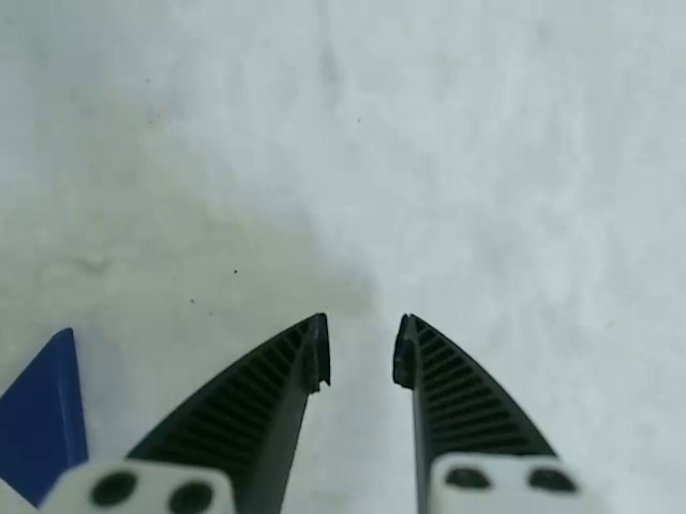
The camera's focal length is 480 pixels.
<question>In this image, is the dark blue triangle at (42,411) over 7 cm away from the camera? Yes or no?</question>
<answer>Yes.</answer>
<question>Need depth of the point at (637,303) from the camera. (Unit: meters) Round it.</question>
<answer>Roughly 0.13 m.</answer>
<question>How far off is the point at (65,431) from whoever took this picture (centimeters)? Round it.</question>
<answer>Roughly 14 cm.</answer>
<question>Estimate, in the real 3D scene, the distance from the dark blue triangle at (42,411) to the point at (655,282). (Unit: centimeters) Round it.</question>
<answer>Roughly 17 cm.</answer>
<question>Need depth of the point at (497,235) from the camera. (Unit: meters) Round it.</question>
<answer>Roughly 0.13 m.</answer>
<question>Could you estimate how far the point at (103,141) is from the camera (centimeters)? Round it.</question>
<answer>Roughly 13 cm.</answer>
